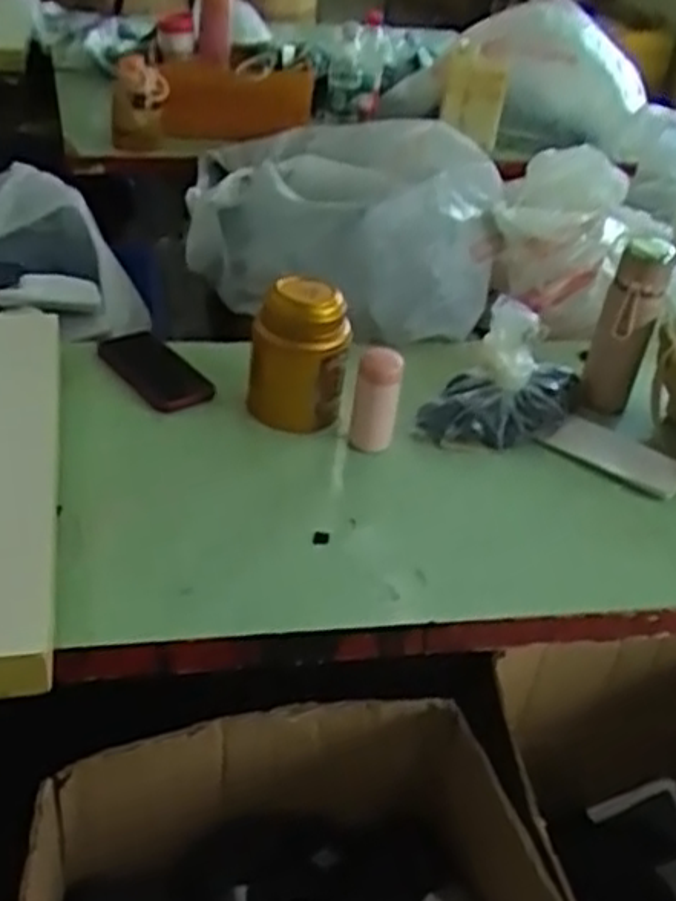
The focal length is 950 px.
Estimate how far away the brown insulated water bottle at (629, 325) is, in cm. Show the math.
Edges: (656, 238), (598, 414)
True size ~ 22.9 cm
Apparent size = sqrt((656 - 598)**2 + (414 - 238)**2) = 185 px
Depth = focal length * true size / apparent size = 950 * 22.9 / 185 = 117.6 cm
